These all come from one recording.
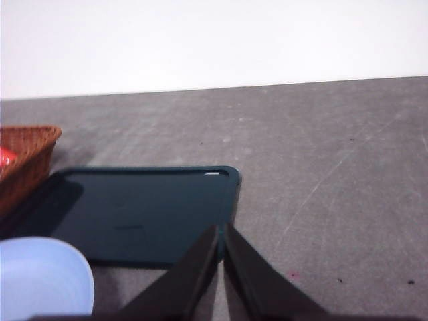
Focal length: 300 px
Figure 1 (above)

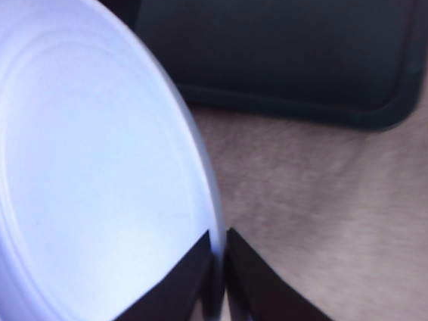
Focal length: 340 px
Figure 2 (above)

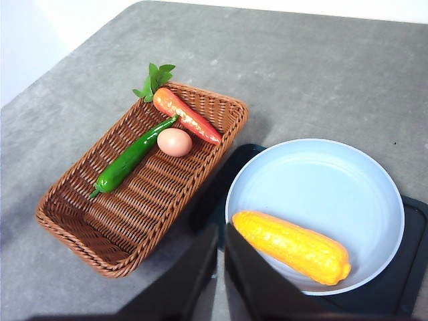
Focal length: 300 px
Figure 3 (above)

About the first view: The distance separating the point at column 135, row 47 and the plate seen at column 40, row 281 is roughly 0.595 meters.
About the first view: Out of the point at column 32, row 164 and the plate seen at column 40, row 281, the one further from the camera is the point at column 32, row 164.
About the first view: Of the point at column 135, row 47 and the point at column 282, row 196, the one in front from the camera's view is the point at column 282, row 196.
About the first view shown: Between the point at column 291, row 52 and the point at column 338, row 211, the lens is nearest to the point at column 338, row 211.
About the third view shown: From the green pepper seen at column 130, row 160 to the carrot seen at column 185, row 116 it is 0.111 meters.
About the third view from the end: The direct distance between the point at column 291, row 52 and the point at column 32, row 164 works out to 0.553 meters.
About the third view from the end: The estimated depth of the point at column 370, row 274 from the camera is 0.251 meters.
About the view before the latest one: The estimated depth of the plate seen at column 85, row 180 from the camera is 0.168 meters.
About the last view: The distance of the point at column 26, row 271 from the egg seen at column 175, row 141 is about 0.283 meters.
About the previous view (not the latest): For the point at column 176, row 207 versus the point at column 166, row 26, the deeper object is the point at column 166, row 26.
